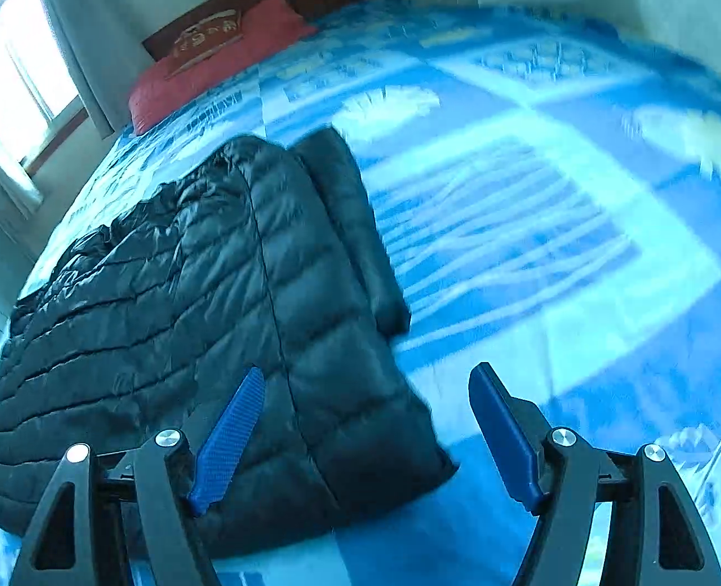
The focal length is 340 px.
From the viewpoint, point (x=427, y=83) is farther than point (x=603, y=193) by approximately 0.176 m.
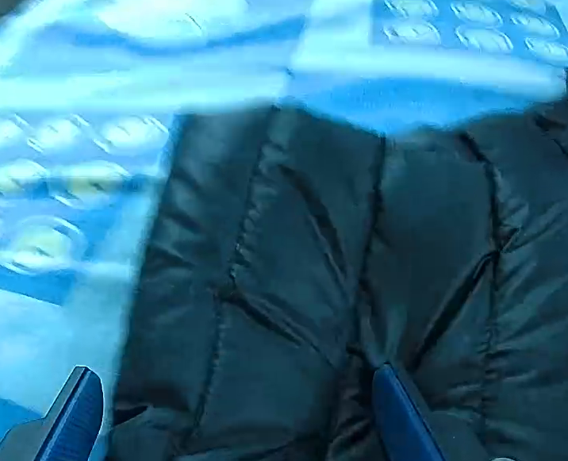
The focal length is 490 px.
From the viewpoint, point (x=506, y=97) is farther than point (x=447, y=252) by approximately 0.108 m.
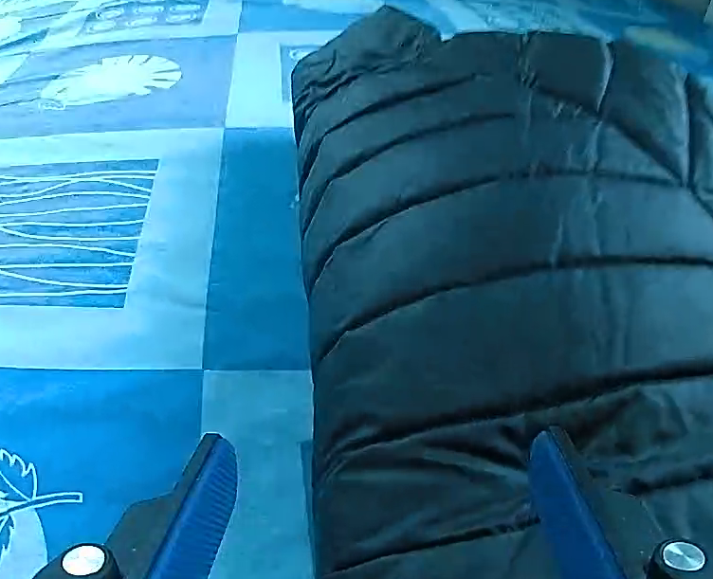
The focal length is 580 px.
From the viewpoint, point (x=385, y=412) is farther than point (x=561, y=467) by approximately 0.088 m.
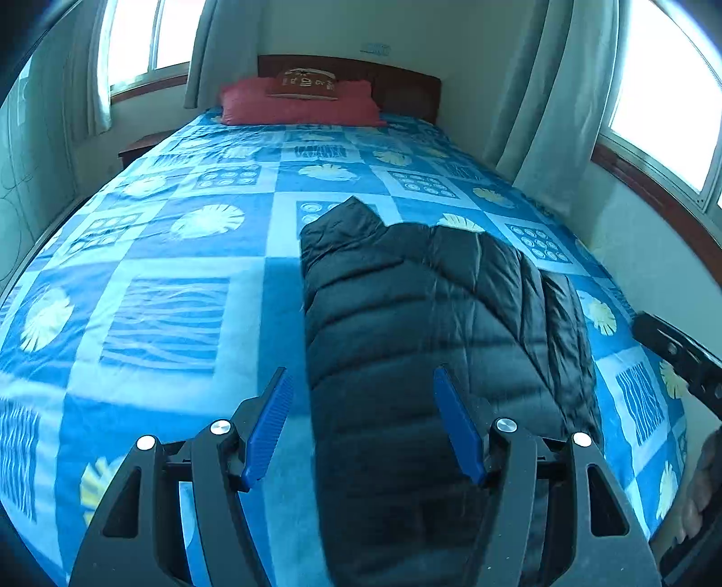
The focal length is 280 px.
From the viewpoint, point (x=420, y=124) is farther than point (x=399, y=386) by approximately 1.151 m.
